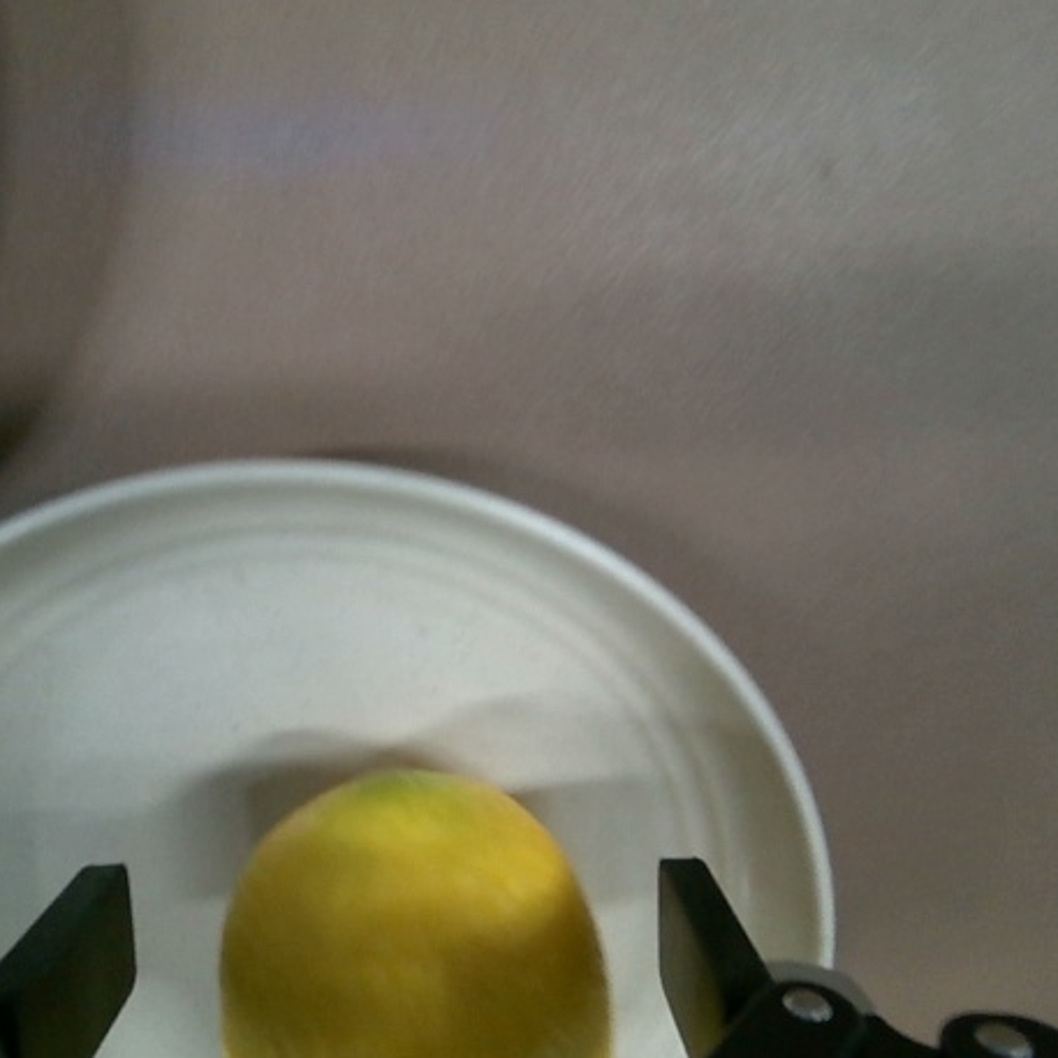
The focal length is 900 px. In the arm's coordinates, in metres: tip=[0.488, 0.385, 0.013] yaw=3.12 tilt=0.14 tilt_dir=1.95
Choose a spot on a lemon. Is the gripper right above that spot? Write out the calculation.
Lemon: pixel (413, 948)
Where the gripper would land: (397, 873)
Error right in the picture: about 0.003 m
Error up in the picture: about 0.011 m (measured in the arm's xy plane; from this camera angle, the point appears below the landing spot)
Picture right, in the arm's axes = (cos(yaw), sin(yaw)) = (cos(3.12), sin(3.12)) = (-1.000, 0.022)
Picture up, in the arm's axes = (-sin(yaw), cos(yaw)) = (-0.022, -1.000)
Move = error right * picture right + error up * picture up = 0.003 * (-1.000, 0.022) + 0.011 * (-0.022, -1.000) = (-0.003, -0.011) m
Goal = tip + move = (0.488, 0.385) + (-0.003, -0.011) = (0.485, 0.374) m
Distance to move = sqrt((-0.003)^2 + (-0.011)^2) = 0.011 m
Lined up (within 0.02 m)? 0.011 < 0.02, so yes
